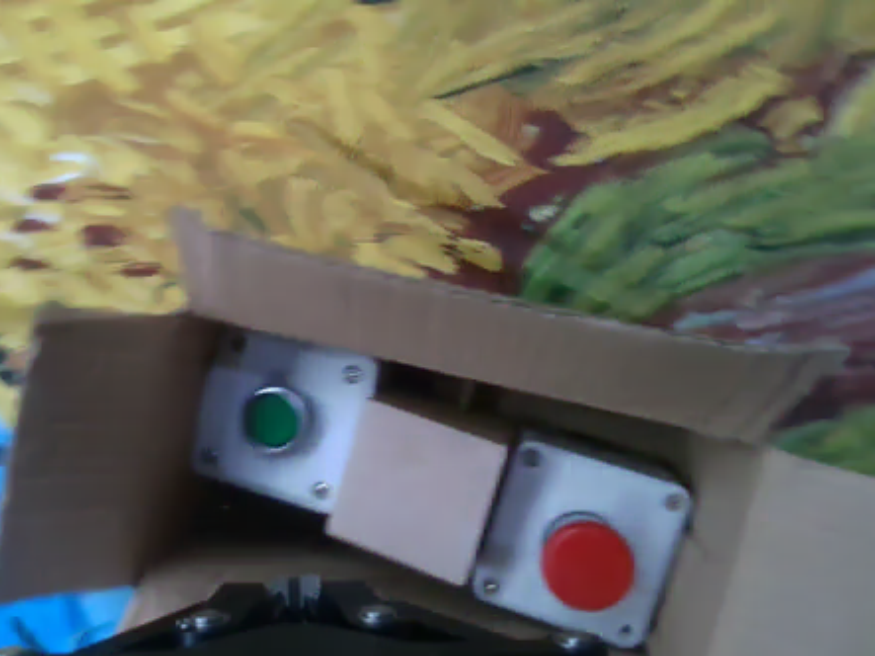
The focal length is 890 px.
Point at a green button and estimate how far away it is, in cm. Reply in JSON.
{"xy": [273, 408], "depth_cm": 37.0}
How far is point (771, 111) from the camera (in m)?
0.414
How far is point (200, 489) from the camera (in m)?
0.409
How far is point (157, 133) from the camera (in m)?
0.463
